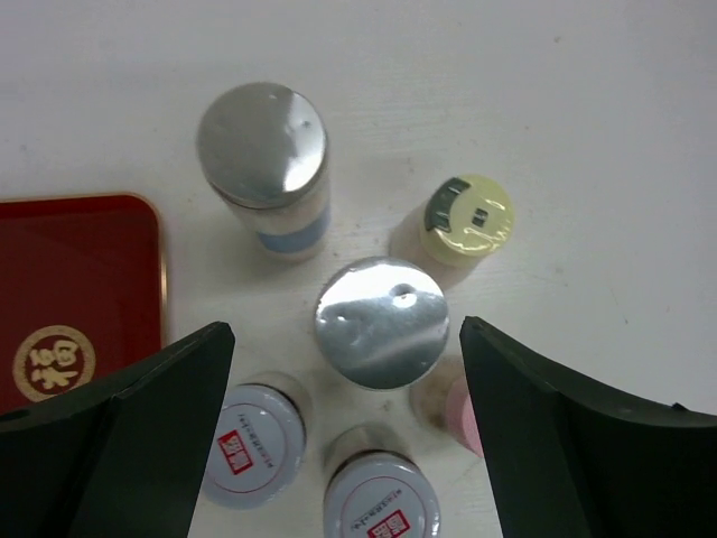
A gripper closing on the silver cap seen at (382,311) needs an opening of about 5 cm.
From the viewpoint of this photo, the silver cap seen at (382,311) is 19 cm away.
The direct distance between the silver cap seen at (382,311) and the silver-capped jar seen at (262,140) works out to 9 cm.
